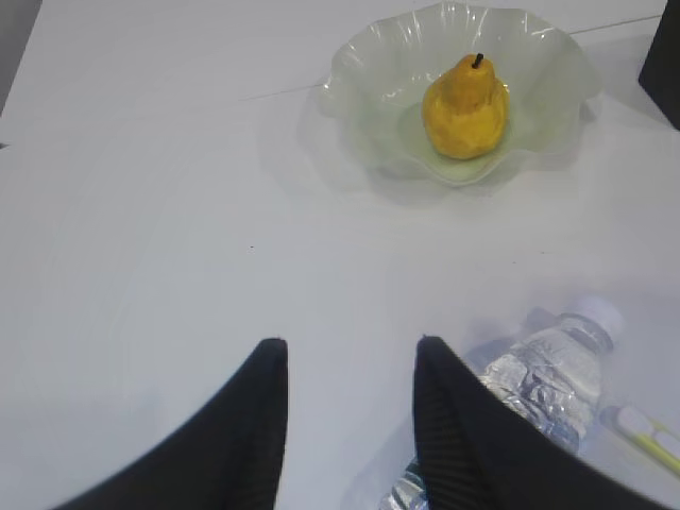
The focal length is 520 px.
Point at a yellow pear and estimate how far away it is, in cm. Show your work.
Location: (465, 100)
Endpoints: (447, 72), (486, 152)
Size in pixels = √((486 − 447)² + (152 − 72)²) = 89 px
Physical size ≈ 7.1 cm
Distance from the camera = focal length × physical size / size in pixels = 520 × 7.1 / 89 = 41.5 cm
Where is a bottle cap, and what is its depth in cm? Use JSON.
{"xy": [596, 308], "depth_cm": 30.5}
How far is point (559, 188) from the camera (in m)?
0.412
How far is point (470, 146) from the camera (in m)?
0.412
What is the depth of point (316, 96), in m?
0.516
